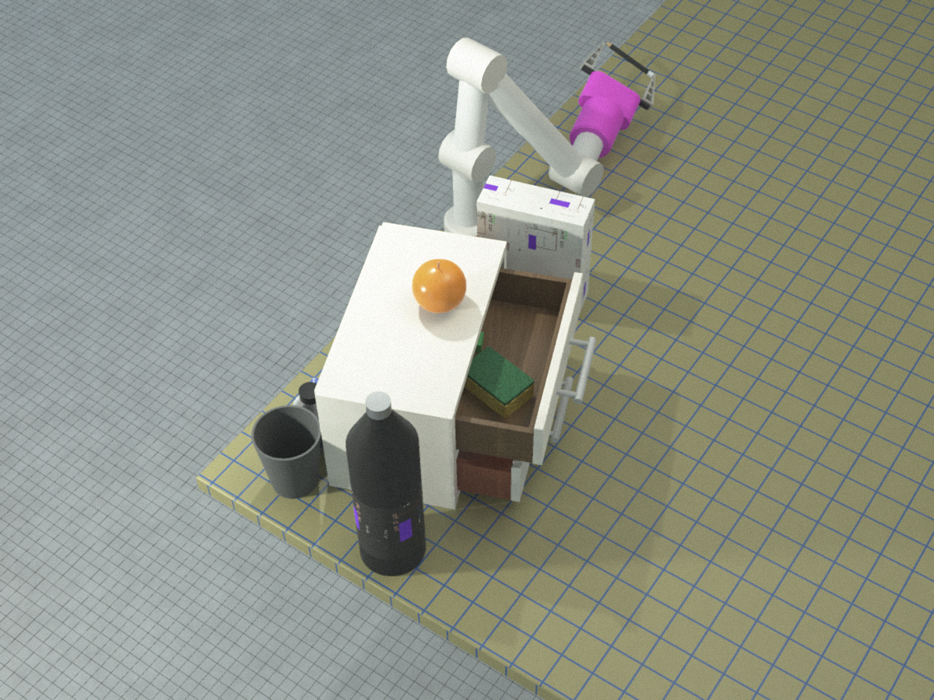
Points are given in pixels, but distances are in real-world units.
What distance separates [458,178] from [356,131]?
1.572m

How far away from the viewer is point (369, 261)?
1.907 meters

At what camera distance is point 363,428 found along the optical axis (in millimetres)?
1623

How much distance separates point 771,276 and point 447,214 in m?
0.514

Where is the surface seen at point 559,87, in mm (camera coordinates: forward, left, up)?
(3729, -247, 705)

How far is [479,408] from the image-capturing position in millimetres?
1850

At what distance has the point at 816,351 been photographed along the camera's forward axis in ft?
6.728

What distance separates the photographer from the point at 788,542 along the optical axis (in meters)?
1.835

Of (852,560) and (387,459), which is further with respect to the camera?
(852,560)

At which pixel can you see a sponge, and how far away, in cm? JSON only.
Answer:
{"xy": [498, 383], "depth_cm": 183.5}

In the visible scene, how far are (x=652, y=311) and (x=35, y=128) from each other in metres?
2.157

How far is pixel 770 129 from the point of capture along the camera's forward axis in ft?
7.794

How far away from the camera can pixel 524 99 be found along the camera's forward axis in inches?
80.61

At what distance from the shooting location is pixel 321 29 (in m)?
3.912

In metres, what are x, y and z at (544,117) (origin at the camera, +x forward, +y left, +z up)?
(2.091, -0.116, 0.349)

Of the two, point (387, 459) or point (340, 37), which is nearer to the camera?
point (387, 459)

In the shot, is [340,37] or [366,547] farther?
[340,37]

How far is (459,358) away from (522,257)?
0.983ft

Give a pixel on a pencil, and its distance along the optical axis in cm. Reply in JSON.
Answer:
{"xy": [630, 59], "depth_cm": 236.1}
